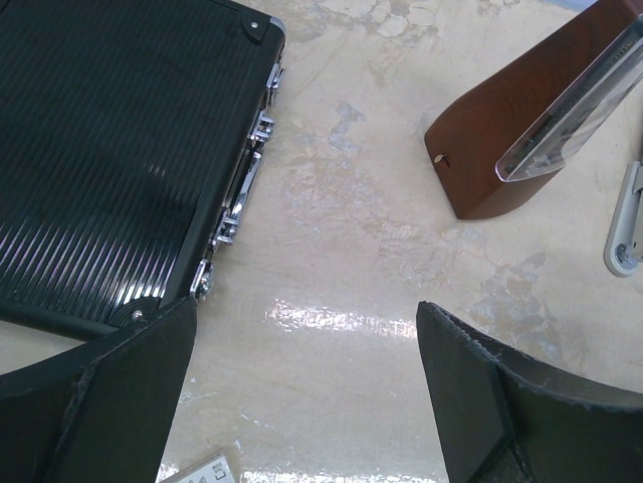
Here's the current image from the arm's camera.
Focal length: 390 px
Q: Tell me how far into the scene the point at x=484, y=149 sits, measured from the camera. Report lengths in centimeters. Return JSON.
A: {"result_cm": 34}
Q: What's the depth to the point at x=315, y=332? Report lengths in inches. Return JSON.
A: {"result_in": 13}
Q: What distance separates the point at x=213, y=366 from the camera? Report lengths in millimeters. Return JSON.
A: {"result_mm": 305}
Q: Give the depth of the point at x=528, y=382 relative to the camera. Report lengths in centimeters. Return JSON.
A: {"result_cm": 7}
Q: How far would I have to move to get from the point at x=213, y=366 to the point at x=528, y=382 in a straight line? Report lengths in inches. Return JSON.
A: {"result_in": 11}
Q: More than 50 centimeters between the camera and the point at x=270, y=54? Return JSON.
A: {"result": false}
